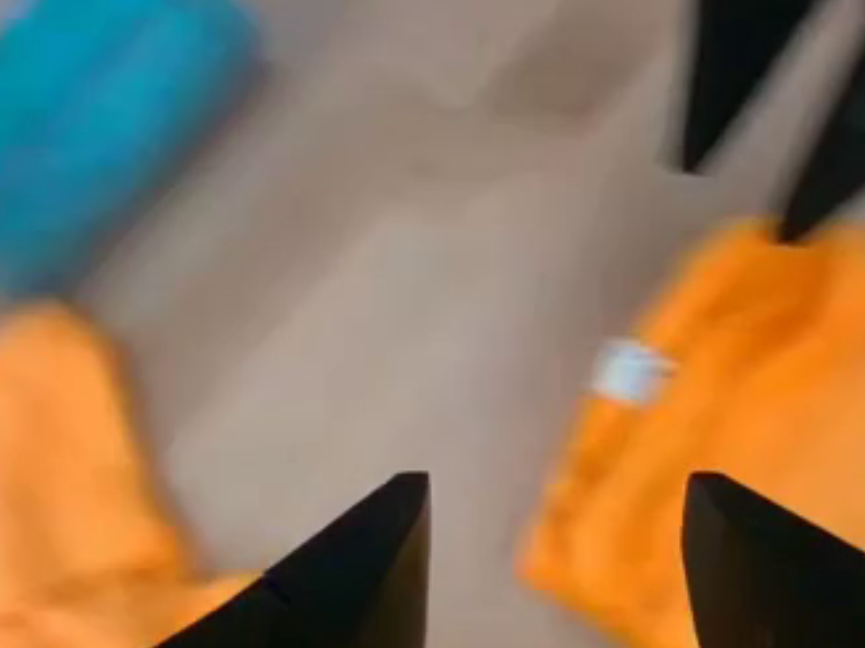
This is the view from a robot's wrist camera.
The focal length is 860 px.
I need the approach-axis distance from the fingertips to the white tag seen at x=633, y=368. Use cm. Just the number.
18.4
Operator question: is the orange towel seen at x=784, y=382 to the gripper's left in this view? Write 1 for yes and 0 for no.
0
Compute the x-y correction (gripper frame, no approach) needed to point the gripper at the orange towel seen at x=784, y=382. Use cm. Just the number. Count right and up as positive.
(9.2, -4.4)
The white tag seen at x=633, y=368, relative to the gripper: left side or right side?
right
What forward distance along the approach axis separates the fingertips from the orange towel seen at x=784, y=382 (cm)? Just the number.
17.3
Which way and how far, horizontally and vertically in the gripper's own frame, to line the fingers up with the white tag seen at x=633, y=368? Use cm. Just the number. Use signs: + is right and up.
(4.3, -4.3)
